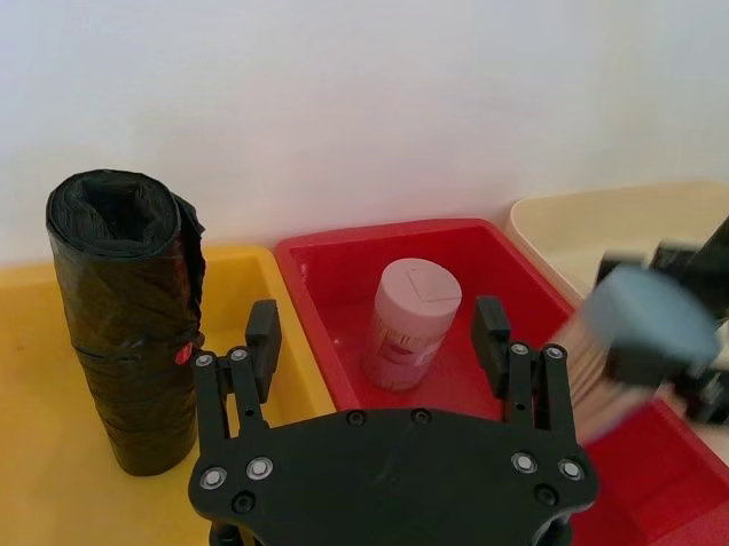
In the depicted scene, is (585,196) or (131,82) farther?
(585,196)

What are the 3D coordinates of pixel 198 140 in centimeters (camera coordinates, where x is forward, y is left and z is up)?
(23.4, 8.6, 6.9)

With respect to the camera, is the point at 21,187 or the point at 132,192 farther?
the point at 21,187

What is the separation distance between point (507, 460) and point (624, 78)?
38.5 cm

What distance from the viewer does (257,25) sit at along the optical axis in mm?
214

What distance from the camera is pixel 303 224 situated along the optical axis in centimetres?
30.4

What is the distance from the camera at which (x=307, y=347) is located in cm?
26.6

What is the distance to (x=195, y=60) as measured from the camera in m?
0.210

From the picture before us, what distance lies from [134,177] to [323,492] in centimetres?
12.7

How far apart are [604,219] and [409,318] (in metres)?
0.329

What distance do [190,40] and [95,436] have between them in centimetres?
21.5

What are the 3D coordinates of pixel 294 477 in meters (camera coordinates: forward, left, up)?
(0.096, 0.015, -0.044)

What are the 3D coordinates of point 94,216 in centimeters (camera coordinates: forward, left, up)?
(14.4, 8.7, 1.8)

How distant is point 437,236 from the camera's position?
0.361 meters

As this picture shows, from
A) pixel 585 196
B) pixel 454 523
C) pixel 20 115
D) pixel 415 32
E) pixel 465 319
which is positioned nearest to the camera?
pixel 454 523

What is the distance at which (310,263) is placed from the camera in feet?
1.048

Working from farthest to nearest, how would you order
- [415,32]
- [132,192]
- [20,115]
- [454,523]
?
[415,32], [20,115], [132,192], [454,523]

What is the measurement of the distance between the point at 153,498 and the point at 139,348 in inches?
4.63

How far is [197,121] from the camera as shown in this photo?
0.747 feet

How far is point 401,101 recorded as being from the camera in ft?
0.919

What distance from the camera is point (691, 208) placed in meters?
0.563

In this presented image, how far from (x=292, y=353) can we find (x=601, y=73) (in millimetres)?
319

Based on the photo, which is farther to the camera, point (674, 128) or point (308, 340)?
point (674, 128)
